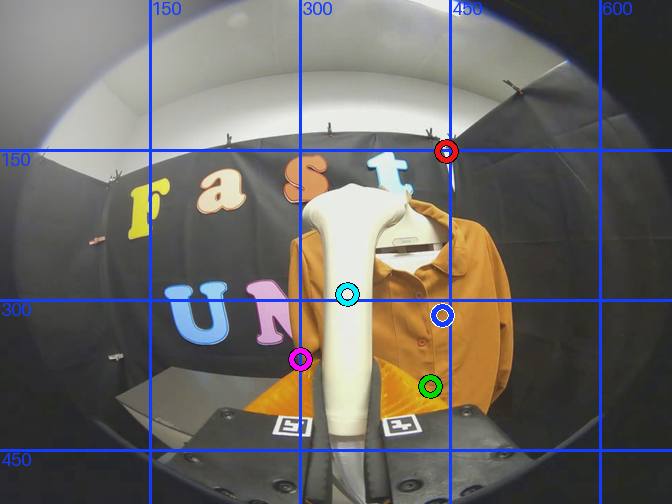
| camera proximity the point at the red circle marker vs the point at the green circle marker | point at the green circle marker |
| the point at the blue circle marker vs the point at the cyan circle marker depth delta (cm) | 25 |
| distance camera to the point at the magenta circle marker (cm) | 37 |
